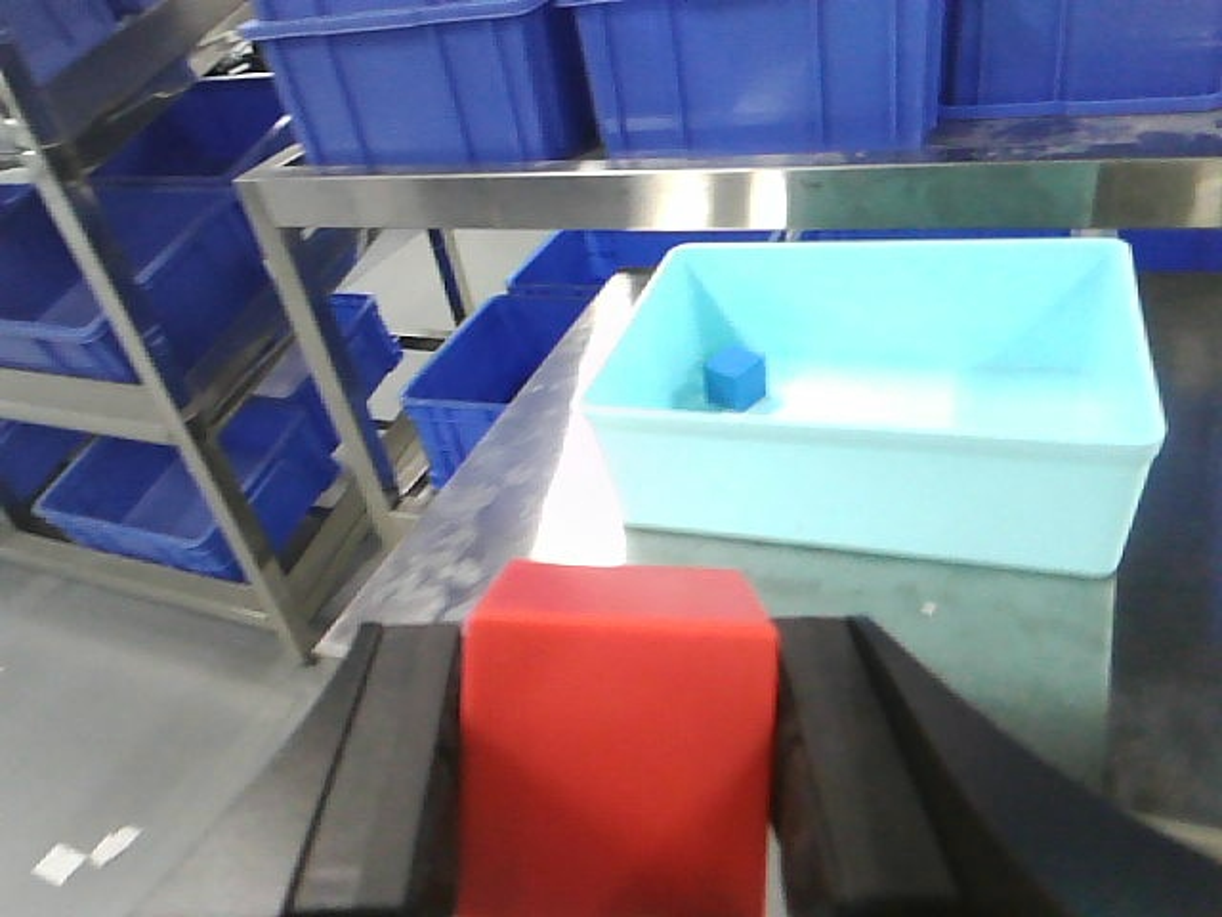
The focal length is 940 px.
Operator: The blue crate at <464, 81> — depth? Give it in millimeters.
Robot: Depth: 941 mm.
Operator: Give your best guess for how wide the pale turquoise bin is. Give it in millimeters.
Robot: Around 296 mm across.
Operator: Need depth of the pale turquoise bin from the camera. Give it in millimeters.
Robot: Somewhere near 660 mm.
